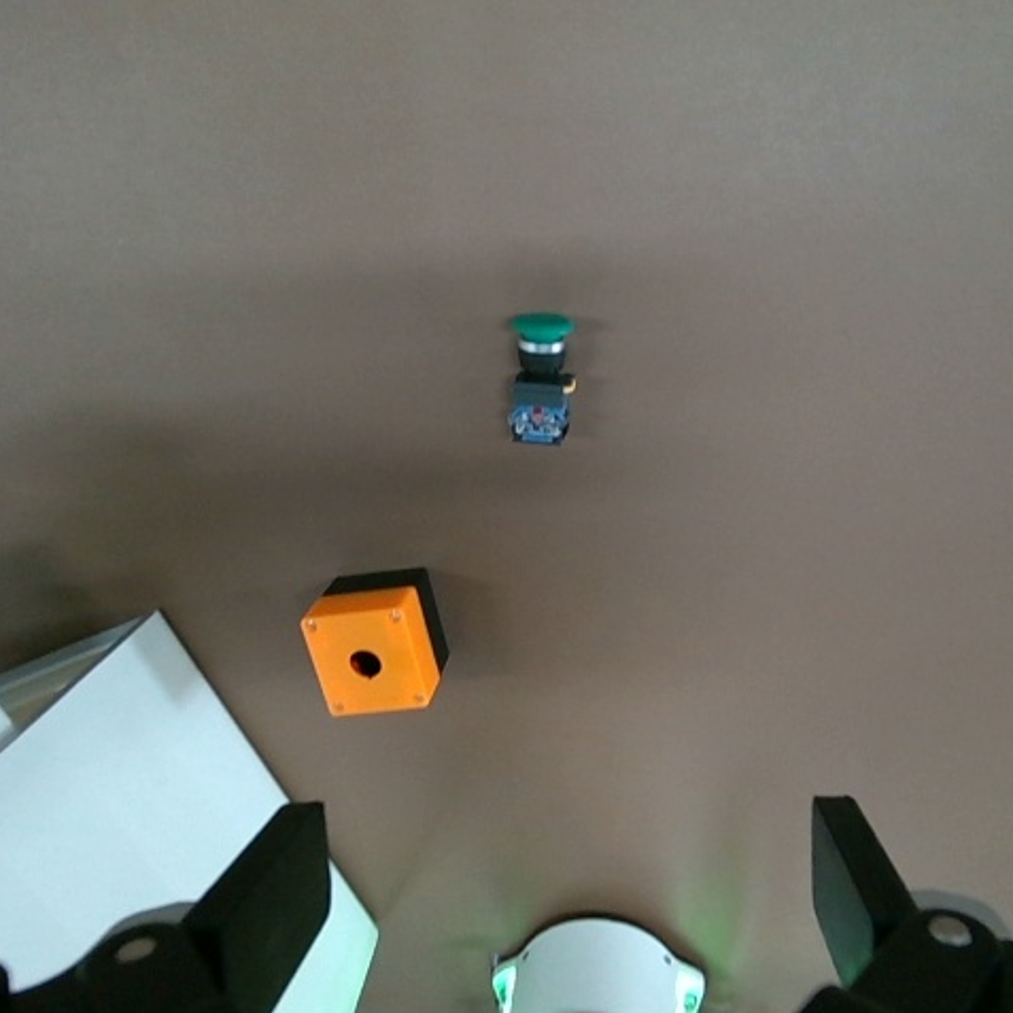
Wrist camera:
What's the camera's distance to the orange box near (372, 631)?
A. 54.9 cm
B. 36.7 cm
A
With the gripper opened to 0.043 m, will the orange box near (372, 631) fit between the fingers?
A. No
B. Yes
A
